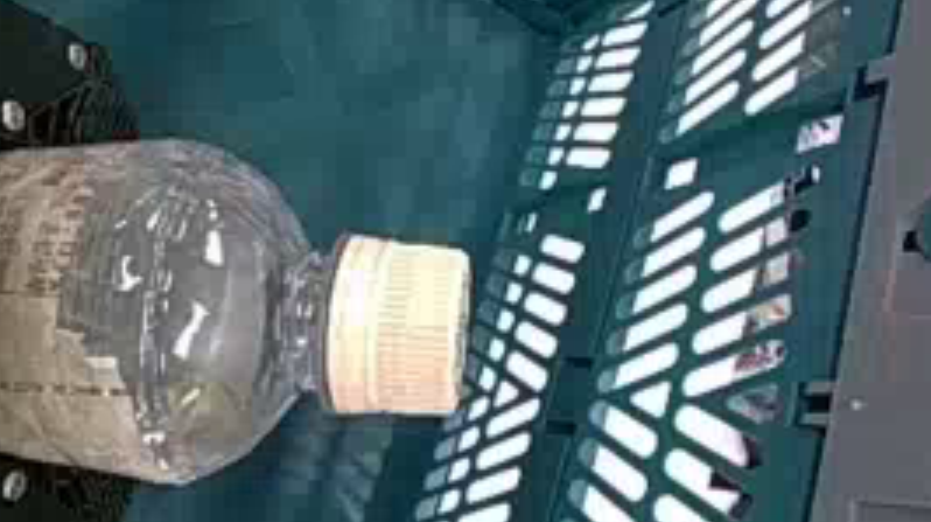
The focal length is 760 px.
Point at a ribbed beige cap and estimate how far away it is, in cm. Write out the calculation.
Location: (400, 327)
Endpoints: (390, 412), (403, 244)
Span in the image = sqrt((403 - 390)^2 + (412 - 244)^2) = 169 px
Actual span ≈ 3.1 cm
Depth = focal length * actual span / span in the image = 760 * 3.1 / 169 = 13.9 cm
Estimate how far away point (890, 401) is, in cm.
16.8
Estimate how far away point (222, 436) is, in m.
0.143
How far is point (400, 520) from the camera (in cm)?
34.8
